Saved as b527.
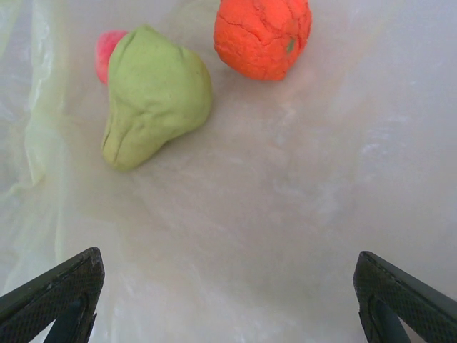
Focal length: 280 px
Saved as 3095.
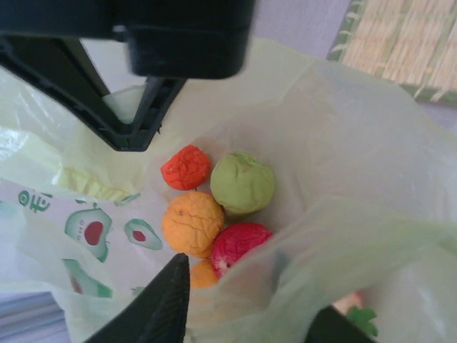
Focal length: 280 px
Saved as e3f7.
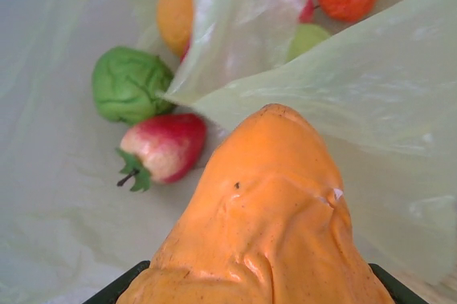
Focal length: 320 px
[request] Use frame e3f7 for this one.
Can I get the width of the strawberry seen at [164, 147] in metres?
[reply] The breadth of the strawberry seen at [164, 147] is about 0.066 m.
